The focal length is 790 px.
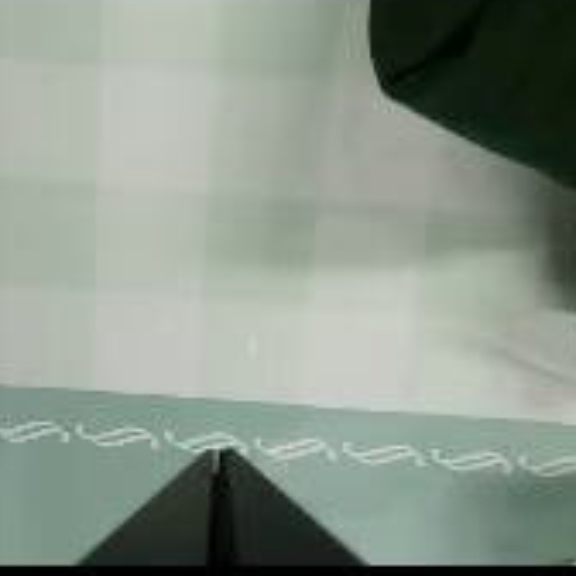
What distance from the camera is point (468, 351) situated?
12.66 inches

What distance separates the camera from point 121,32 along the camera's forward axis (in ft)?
0.894

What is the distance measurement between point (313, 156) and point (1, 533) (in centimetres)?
20.6

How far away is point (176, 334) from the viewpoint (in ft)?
1.008

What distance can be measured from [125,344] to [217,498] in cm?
14.7

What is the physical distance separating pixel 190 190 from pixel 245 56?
0.167 ft

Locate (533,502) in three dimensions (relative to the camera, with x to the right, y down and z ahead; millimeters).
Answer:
(104, 92, 345)

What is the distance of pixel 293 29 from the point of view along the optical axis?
279mm

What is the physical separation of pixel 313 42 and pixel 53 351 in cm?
15.2

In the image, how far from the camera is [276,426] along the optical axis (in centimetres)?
32.3

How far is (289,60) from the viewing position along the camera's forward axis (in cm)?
28.2

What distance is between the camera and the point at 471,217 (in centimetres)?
30.6

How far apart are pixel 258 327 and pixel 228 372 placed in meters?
0.023

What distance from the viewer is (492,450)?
336 mm

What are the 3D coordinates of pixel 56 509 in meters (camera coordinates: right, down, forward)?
(-0.099, 0.095, 0.325)

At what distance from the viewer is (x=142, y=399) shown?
0.313 m

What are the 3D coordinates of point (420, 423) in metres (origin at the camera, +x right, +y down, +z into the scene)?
(0.054, 0.056, 0.329)

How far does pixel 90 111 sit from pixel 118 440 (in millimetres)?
132
